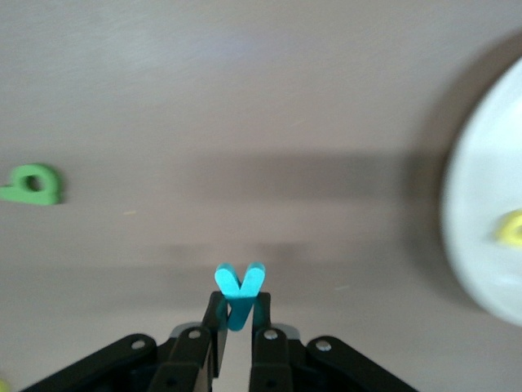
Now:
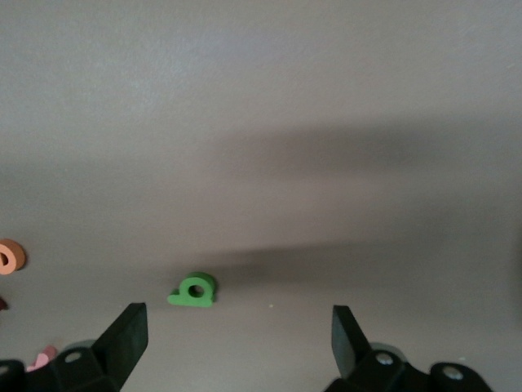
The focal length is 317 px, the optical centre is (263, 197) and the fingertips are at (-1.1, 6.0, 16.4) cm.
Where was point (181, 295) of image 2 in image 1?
[14, 187]
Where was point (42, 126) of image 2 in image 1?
out of view
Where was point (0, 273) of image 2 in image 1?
out of view
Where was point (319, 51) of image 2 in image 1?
out of view
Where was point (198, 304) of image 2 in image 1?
[32, 201]
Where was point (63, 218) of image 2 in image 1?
out of view
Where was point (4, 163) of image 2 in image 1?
out of view
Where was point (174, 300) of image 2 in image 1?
[5, 194]
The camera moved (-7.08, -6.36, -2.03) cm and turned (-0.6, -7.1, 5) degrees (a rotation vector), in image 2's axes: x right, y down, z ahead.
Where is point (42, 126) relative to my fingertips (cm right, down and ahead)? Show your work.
Match in image 1: out of view, so can't triangulate
Depth ≈ 20.5 cm
Right of the camera ≈ -14.5 cm
Down from the camera ≈ -4.6 cm
Offset = (right, down, depth) − fingertips = (-14.5, -4.6, 20.5) − (-1.1, 6.0, 16.4) = (-13.4, -10.6, 4.1) cm
Between the fingers? no
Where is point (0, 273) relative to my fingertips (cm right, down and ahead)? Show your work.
Match in image 1: out of view, so can't triangulate
Depth ≈ 22.7 cm
Right of the camera ≈ -19.1 cm
Down from the camera ≈ 5.5 cm
Offset = (right, down, depth) − fingertips = (-19.1, 5.5, 22.7) − (-1.1, 6.0, 16.4) = (-18.0, -0.5, 6.3) cm
Between the fingers? no
